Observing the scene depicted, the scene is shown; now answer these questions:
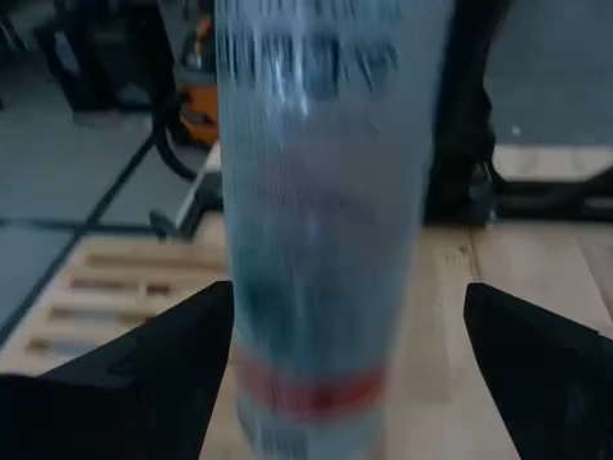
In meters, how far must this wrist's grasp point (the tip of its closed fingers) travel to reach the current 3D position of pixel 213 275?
0.227

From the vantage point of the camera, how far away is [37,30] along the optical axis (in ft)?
7.705

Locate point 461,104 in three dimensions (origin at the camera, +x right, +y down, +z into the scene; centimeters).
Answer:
(17.5, -14.2, 46.0)

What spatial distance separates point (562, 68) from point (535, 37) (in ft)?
1.845

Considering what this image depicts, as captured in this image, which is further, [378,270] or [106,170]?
[106,170]

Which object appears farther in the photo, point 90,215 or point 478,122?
point 90,215

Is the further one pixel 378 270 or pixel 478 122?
pixel 478 122

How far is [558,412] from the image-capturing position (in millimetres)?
72

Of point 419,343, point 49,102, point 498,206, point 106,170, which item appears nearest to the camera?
point 419,343

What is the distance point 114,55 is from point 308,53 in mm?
2697

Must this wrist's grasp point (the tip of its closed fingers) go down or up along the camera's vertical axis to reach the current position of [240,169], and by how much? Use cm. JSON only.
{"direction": "up", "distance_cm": 3.5}

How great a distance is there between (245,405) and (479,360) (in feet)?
0.248

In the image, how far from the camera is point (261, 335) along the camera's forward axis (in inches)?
4.61

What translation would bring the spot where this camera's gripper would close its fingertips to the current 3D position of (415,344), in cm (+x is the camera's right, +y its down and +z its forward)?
(10.5, 10.5, 33.6)

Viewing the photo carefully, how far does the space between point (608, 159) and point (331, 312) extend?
0.729 metres

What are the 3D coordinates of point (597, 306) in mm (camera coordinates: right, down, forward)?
(335, 88, 459)

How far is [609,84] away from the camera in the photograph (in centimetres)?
250.6

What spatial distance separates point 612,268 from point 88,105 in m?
2.877

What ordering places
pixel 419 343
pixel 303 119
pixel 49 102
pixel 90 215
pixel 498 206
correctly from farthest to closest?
1. pixel 49 102
2. pixel 90 215
3. pixel 498 206
4. pixel 419 343
5. pixel 303 119

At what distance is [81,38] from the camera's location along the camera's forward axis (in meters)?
2.360

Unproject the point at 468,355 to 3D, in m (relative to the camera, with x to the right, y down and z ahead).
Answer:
(0.172, 0.134, 0.430)

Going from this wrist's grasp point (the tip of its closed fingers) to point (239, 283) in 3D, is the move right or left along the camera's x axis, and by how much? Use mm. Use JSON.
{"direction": "left", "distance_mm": 33}

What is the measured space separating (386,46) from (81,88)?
2.958 meters

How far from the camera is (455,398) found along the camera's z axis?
0.399 metres

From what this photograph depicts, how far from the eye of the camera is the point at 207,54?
6.374ft

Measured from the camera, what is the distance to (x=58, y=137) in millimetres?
2528

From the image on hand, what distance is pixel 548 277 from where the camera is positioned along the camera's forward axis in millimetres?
493
